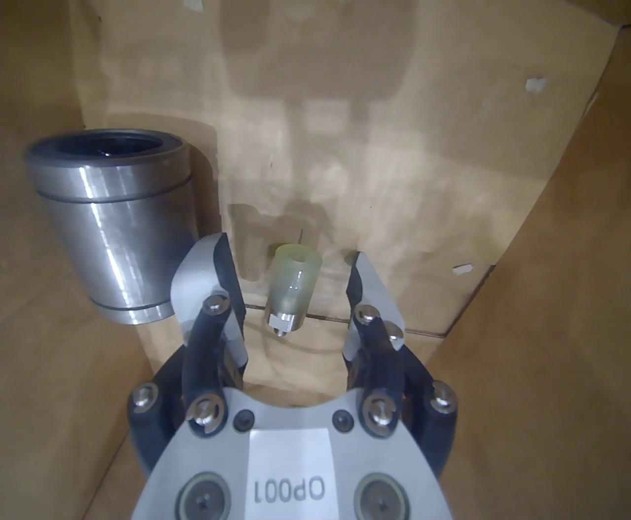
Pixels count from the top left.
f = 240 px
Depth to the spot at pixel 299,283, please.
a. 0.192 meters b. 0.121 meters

b.

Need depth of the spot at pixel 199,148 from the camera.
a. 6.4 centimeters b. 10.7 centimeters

b.

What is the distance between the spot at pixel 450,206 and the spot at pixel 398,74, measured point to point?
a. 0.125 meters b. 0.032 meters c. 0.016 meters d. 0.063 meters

d.

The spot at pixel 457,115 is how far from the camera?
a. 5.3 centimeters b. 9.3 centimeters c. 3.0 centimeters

b.

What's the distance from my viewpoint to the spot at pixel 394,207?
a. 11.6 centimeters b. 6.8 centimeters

a.

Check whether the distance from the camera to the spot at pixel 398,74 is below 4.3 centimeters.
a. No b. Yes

a.

